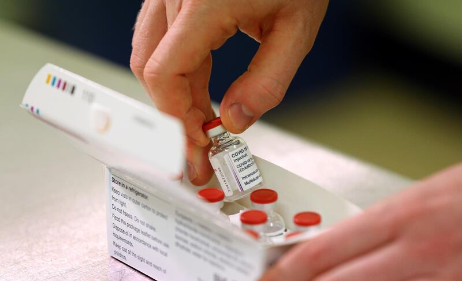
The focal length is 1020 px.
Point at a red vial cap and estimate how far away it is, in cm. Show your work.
Location: (264, 196)
Opposite edges: (250, 197), (277, 195)
Size in the image = √((277 - 250)² + (197 - 195)²) = 27 px
Physical size ≈ 1.5 cm
Distance = focal length × physical size / size in the image = 1020 × 1.5 / 27 = 56.7 cm
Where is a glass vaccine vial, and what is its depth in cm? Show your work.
Location: (231, 161)
Opposite edges: (211, 120), (247, 194)
Size in the image = √((247 - 211)² + (194 - 120)²) = 82 px
Physical size ≈ 4.9 cm
Distance = focal length × physical size / size in the image = 1020 × 4.9 / 82 = 61.0 cm
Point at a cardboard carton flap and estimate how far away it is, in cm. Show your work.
Location: (107, 123)
Opposite edges: (30, 84), (183, 163)
Size in the image = √((183 - 30)² + (163 - 84)²) = 172 px
Physical size ≈ 8.6 cm
Distance = focal length × physical size / size in the image = 1020 × 8.6 / 172 = 51.0 cm
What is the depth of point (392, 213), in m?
0.496
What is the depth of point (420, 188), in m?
0.496
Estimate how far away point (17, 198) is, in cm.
72.4
